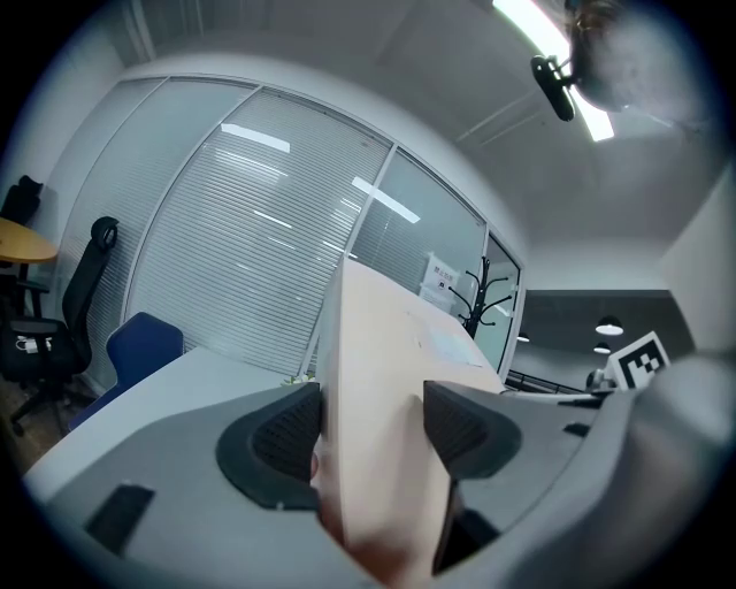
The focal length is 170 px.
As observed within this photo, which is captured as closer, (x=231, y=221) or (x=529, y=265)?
(x=231, y=221)

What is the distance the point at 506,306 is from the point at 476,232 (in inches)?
35.25

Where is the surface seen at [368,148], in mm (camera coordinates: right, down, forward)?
(-7, -942, 928)

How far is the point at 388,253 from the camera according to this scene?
982mm

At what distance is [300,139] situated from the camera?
761 millimetres

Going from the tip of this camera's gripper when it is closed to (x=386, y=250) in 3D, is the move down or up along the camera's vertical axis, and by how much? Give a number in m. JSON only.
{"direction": "up", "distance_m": 0.308}

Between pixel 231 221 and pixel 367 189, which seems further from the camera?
pixel 367 189

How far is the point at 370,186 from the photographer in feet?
3.06

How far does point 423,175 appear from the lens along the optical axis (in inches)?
42.90

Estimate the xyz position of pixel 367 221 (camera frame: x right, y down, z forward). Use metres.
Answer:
(-0.012, -0.410, 0.932)

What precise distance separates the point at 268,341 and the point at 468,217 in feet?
5.41

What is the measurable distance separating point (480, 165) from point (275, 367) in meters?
2.44

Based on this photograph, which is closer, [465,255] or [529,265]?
[465,255]

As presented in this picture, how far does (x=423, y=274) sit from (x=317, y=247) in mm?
661

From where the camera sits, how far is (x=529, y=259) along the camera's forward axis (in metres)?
1.73

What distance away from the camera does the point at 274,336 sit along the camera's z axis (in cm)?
75.6

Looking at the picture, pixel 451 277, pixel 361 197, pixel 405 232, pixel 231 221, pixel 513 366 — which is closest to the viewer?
pixel 231 221

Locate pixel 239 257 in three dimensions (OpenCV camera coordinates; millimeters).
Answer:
(-602, -172, 685)

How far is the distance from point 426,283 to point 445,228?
461 mm

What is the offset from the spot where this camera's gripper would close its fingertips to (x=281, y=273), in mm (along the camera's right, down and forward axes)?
(-427, -153, 655)

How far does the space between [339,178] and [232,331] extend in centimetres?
97.0

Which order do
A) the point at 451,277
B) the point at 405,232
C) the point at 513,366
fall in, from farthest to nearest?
the point at 513,366, the point at 451,277, the point at 405,232

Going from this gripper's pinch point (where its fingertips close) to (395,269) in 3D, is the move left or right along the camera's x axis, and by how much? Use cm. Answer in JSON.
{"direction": "right", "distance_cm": 14.1}

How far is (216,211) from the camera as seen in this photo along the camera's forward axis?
24.55 inches

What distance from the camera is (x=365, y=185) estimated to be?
92.1 centimetres

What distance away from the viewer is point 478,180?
1.35 metres

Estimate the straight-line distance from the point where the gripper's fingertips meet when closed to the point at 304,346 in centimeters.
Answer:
80.3
